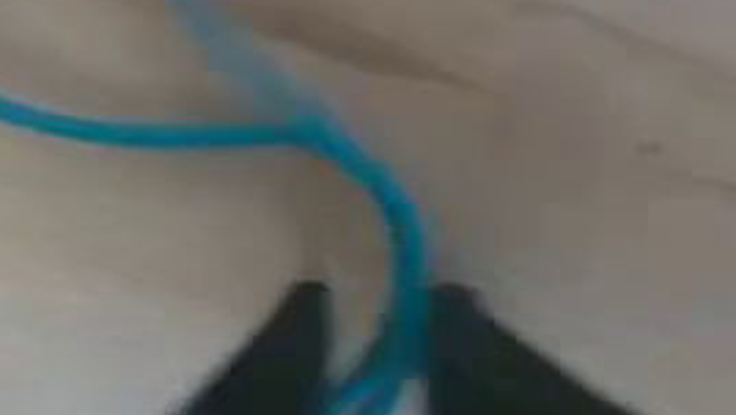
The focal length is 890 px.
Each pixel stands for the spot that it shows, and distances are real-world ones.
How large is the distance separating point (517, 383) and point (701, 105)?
0.04 m

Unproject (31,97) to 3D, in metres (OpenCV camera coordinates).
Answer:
(-0.031, -0.010, 0.079)

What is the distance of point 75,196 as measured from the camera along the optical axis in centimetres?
8.3

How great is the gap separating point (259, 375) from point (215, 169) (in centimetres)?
2.0

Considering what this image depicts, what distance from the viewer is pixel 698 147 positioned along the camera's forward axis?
0.304 ft

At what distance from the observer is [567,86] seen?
0.279ft

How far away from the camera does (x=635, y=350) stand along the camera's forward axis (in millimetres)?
100

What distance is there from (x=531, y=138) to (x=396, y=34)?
1.7 centimetres

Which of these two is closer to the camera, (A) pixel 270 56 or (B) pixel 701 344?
(A) pixel 270 56

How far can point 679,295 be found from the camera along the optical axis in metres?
0.10

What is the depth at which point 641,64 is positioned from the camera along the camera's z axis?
8.7cm

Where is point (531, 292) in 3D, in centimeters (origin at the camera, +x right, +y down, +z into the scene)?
(1.7, 0.9, 9.4)

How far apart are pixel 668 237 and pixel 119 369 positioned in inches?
2.31

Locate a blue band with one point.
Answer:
(105, 89)

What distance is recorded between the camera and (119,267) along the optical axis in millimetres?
86

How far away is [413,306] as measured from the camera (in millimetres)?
91
